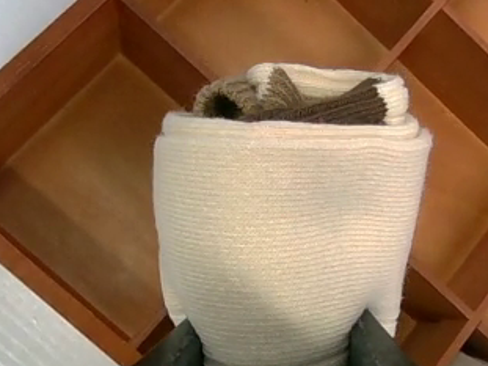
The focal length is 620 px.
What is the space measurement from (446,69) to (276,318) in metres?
0.179

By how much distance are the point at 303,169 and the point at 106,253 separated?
14.6 centimetres

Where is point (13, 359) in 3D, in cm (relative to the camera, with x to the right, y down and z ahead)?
(-8.4, 6.4, 22.9)

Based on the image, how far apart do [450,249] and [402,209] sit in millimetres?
154

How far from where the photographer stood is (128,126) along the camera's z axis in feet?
0.829

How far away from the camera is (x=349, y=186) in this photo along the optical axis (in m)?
0.116

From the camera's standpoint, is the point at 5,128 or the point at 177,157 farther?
the point at 5,128

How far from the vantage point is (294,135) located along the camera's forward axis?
11.2cm

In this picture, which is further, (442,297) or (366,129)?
(442,297)

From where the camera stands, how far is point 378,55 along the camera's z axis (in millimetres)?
277

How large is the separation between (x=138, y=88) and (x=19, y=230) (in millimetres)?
71

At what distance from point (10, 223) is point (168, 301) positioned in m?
0.130

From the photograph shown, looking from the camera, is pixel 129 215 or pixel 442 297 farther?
pixel 129 215

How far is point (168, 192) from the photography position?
0.121 m

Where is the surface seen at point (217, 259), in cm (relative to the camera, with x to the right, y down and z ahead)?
(-0.5, 1.4, 11.6)

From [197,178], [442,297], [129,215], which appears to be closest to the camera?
[197,178]

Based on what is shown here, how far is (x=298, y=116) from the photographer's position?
0.122 meters

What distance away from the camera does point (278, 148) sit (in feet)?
0.363

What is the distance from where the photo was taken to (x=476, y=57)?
24.2 cm

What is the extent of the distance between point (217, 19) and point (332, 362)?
18.3cm

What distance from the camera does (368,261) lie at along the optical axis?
121 millimetres

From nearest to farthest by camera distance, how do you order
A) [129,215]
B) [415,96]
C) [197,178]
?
[197,178]
[129,215]
[415,96]

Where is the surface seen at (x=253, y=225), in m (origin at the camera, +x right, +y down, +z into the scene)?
(0.002, 0.008, 0.113)
